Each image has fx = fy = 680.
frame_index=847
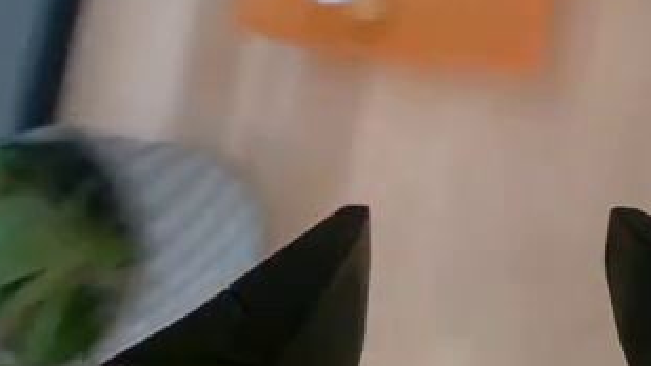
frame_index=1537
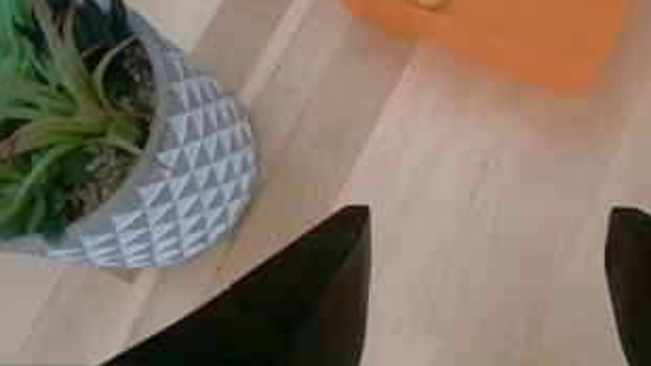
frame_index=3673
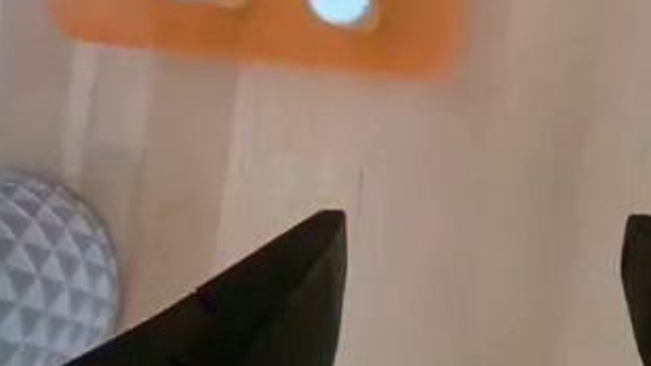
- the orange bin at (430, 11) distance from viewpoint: 14 in
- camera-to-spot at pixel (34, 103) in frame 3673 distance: 16 in
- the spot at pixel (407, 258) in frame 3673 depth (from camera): 14 in
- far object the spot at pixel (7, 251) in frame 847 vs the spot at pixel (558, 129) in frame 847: the spot at pixel (558, 129) in frame 847
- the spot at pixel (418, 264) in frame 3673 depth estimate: 14 in
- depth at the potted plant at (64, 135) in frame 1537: 12 in
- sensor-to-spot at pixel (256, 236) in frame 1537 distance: 17 in
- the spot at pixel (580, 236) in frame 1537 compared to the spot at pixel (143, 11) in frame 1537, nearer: the spot at pixel (580, 236) in frame 1537
